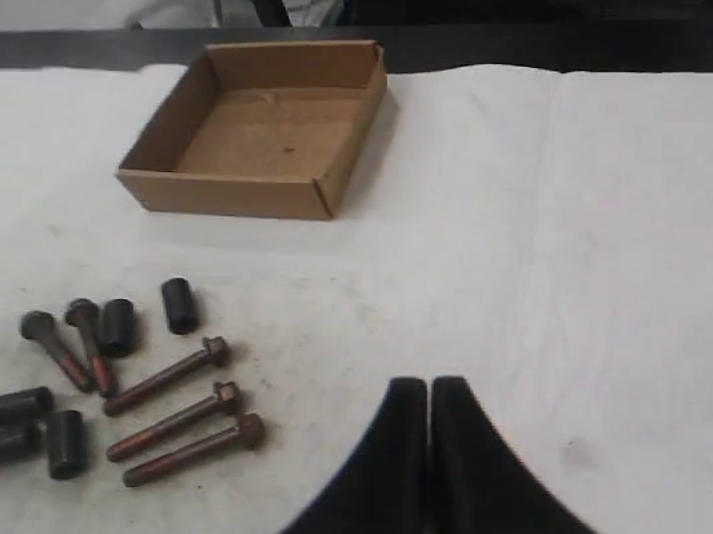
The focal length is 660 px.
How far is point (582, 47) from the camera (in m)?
0.519
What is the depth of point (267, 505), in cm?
33.1
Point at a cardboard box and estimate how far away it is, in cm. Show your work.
Location: (259, 131)
Edges: (143, 130), (367, 130)
Span in pixels = 367 - 143 = 224 px
Actual span: about 16.8 cm
Distance from the camera = focal length * actual span / span in pixels = 660 * 16.8 / 224 = 49.5 cm
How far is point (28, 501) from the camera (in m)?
0.355
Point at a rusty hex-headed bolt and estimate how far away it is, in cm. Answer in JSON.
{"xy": [36, 325], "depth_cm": 41.8}
